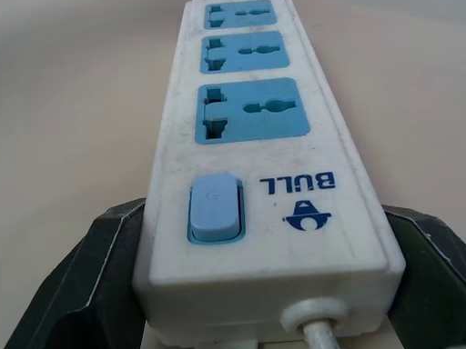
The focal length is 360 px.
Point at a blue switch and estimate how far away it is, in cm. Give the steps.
Position in the image: (215, 207)
Edges: (188, 208), (241, 208)
Size in pixels = 241 - 188 = 53 px
Real size: about 1.1 cm
Distance = focal length * real size / size in pixels = 360 * 1.1 / 53 = 7.5 cm
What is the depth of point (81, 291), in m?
0.059
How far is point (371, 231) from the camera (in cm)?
7.3
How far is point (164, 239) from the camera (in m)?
0.075
